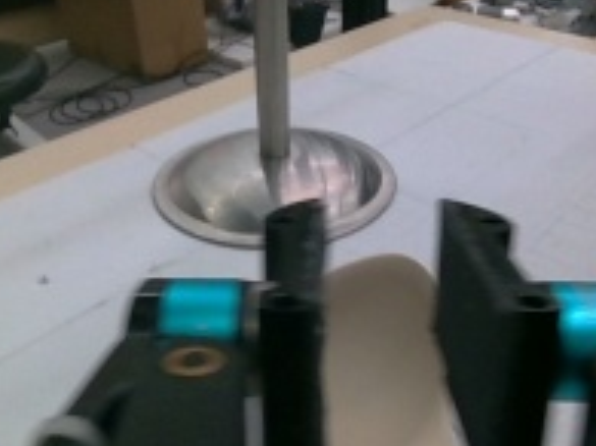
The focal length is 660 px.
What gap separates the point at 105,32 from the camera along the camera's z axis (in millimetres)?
2326

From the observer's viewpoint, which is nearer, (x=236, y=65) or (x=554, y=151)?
(x=554, y=151)

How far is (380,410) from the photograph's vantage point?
25.7 centimetres

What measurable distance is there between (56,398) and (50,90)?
2.182 meters

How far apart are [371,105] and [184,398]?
1.537ft

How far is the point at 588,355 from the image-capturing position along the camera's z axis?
0.075 metres

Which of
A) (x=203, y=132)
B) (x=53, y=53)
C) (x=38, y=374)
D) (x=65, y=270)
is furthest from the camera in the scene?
(x=53, y=53)

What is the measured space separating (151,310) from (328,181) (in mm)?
315

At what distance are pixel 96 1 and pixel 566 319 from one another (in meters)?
2.438

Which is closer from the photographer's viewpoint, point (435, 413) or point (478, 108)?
point (435, 413)

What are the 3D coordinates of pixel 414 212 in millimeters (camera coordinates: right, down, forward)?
(67, -6, 380)

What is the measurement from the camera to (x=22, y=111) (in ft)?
6.903

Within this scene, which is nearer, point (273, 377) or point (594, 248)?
point (273, 377)

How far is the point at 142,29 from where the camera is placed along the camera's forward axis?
7.239 ft

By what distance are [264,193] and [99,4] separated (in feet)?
6.980

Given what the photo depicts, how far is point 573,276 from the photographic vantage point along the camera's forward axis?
32.7 cm

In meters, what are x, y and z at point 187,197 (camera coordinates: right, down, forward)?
(-0.064, -0.015, 0.388)

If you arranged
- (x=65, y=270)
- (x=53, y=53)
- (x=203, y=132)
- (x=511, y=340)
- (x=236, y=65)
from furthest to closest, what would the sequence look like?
(x=53, y=53) → (x=236, y=65) → (x=203, y=132) → (x=65, y=270) → (x=511, y=340)

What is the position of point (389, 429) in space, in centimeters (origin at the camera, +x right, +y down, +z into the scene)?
(3.5, 7.8, 25.0)

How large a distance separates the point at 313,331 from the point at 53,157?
0.410m

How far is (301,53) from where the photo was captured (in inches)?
24.74

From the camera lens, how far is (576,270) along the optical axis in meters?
0.330

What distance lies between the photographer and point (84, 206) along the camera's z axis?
0.392 meters
